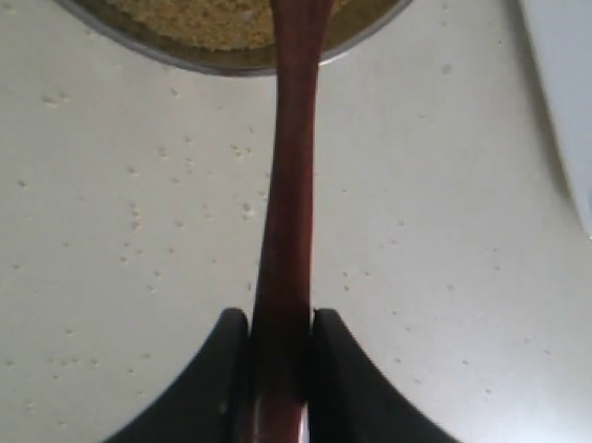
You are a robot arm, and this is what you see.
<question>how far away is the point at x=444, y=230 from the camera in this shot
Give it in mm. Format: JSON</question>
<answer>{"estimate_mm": 274}</answer>
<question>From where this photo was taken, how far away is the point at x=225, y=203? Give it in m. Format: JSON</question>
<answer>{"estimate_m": 0.232}</answer>
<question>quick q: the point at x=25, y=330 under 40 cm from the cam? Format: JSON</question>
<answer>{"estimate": true}</answer>
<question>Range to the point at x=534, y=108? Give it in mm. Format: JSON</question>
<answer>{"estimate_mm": 260}</answer>
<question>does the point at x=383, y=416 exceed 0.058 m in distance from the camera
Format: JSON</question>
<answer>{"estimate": true}</answer>
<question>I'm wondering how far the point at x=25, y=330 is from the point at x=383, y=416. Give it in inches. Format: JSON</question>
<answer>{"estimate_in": 8.1}</answer>
